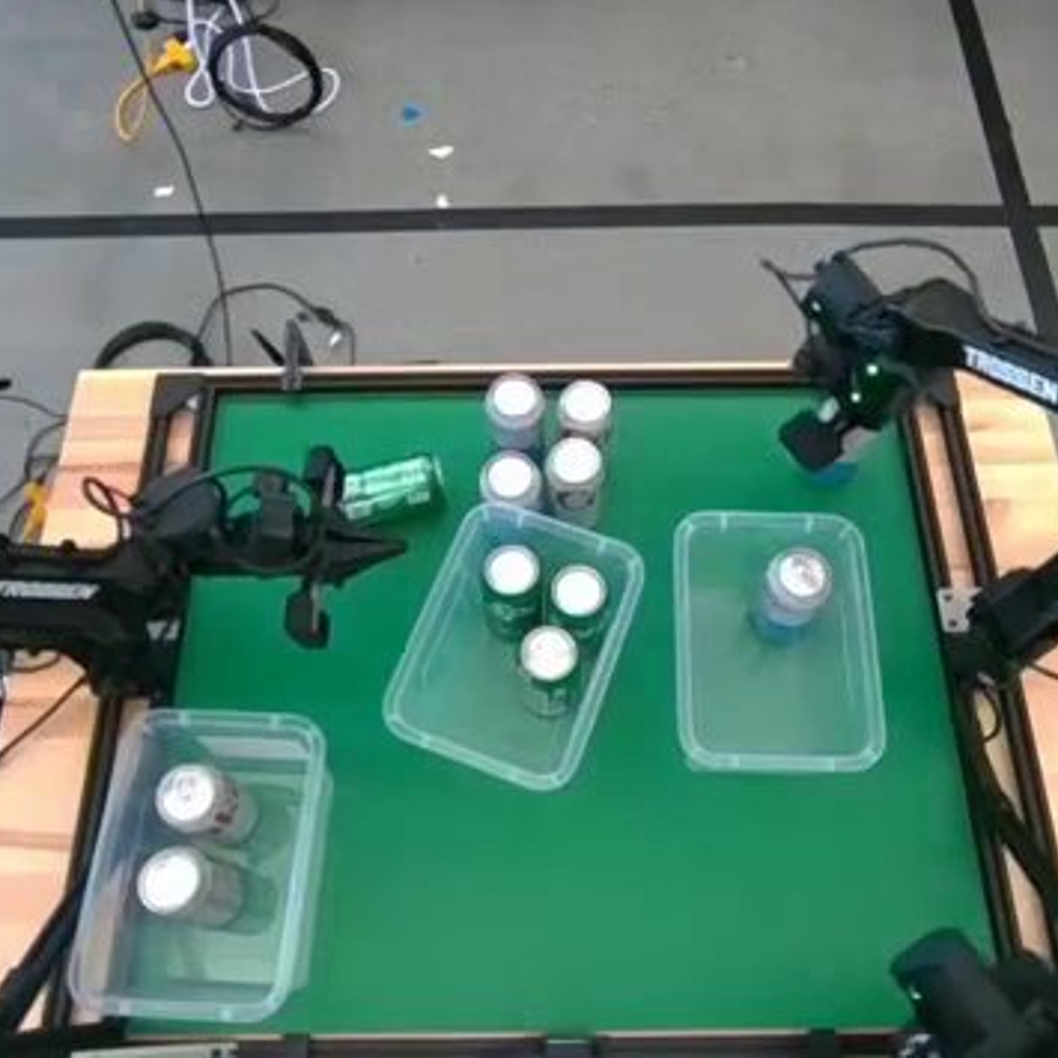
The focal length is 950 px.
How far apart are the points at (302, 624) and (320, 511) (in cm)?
12.2
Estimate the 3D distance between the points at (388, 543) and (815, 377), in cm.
46.8
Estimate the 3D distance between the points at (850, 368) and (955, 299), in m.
0.149
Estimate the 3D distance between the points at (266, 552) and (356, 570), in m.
0.088
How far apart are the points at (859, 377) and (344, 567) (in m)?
0.531
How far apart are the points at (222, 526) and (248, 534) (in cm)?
3.0
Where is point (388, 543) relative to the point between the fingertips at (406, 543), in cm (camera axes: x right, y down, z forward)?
-1.6, 0.0, -0.7
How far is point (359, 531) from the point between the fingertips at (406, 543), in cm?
4.5
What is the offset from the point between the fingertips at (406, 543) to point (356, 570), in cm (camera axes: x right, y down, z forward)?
-5.0, 2.6, 1.1
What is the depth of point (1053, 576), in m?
0.834
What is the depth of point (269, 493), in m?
0.827
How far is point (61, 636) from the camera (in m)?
0.860
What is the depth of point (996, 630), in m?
0.919
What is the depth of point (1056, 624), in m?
0.952
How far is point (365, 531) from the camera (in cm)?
88.4
